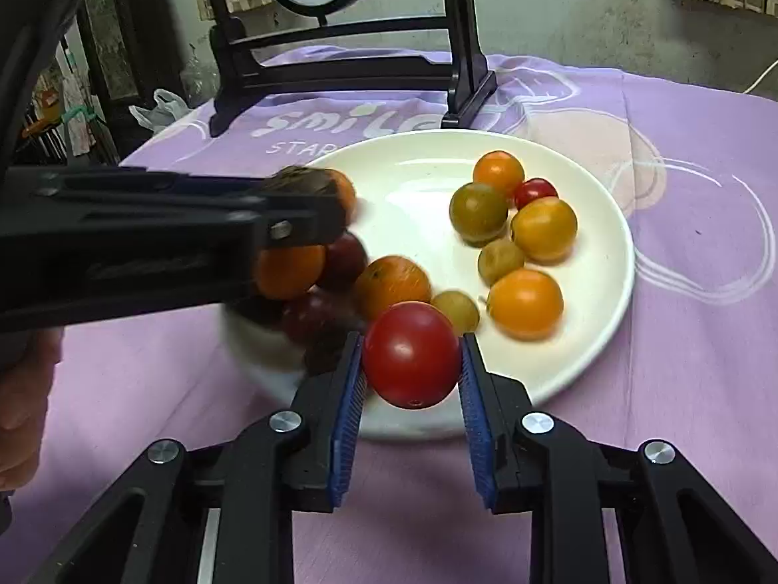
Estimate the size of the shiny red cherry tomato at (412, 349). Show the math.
Actual span ≈ 3.0 cm
Edges: (412, 301), (412, 409)
Span in the image = 409 − 301 = 108 px
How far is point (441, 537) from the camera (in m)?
0.14
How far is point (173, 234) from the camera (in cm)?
7.0
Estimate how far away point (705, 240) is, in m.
0.23
